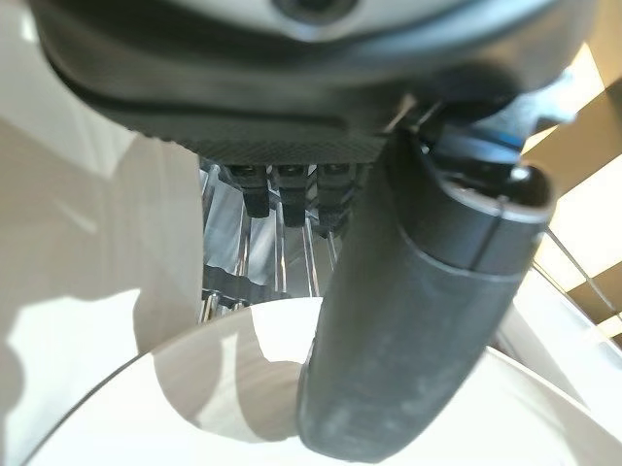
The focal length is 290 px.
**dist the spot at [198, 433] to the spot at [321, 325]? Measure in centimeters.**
Straight line: 6.7 cm.

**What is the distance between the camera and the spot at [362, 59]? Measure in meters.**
About 0.044 m.

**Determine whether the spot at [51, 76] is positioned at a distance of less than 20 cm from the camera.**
yes

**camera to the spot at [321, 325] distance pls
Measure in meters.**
It's roughly 0.074 m from the lens.

